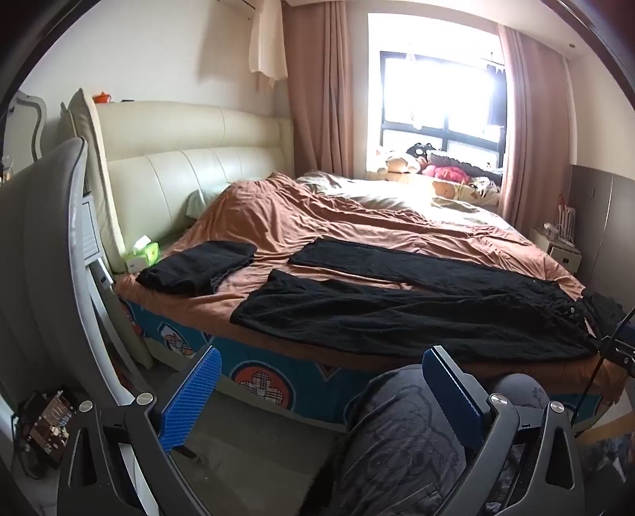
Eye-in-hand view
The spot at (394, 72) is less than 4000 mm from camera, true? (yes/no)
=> yes
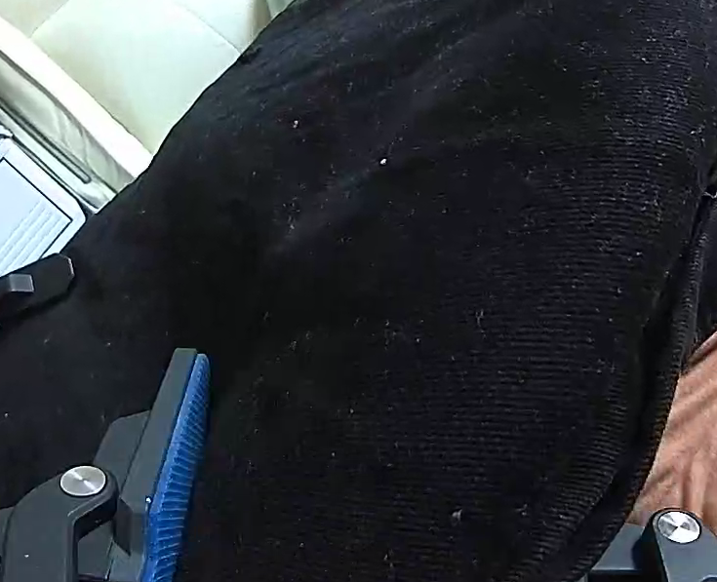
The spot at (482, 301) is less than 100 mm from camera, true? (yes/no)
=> yes
